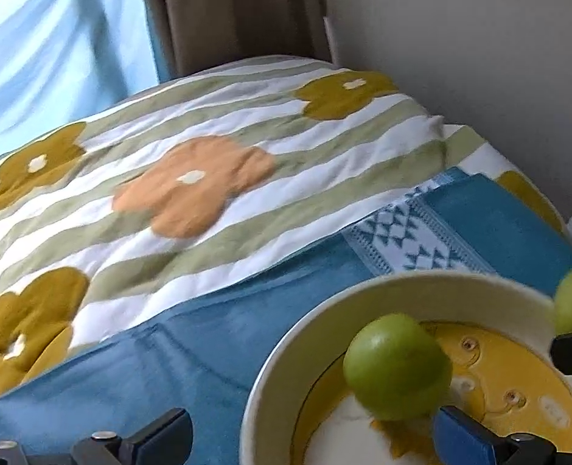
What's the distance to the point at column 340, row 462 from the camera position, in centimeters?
about 20.0 cm
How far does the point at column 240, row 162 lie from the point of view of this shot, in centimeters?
about 79.2 cm
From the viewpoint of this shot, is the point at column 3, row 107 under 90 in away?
yes
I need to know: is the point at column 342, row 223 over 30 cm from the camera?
yes
